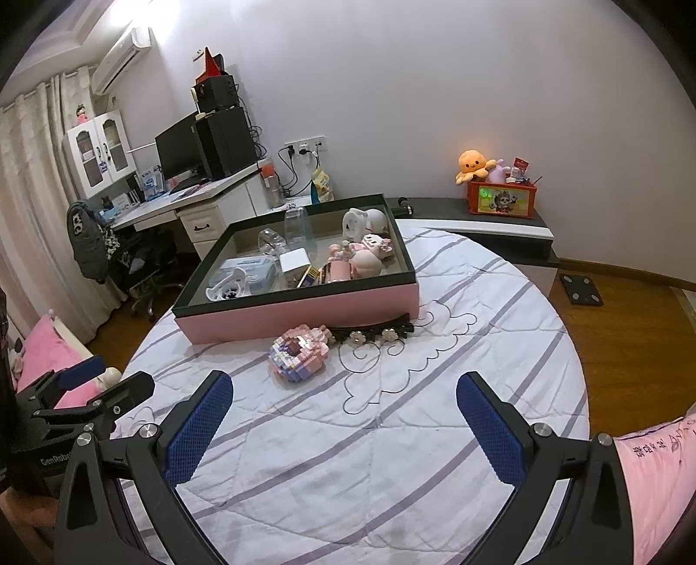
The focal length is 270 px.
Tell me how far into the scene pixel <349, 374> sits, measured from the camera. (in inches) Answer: 9.4 inches
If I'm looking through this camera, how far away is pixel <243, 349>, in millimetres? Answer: 285 millimetres
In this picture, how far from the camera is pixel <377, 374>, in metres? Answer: 0.232 metres
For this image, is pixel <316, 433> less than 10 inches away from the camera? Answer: Yes
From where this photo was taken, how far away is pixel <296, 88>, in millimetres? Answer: 1091 millimetres
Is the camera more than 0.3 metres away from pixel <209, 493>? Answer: No
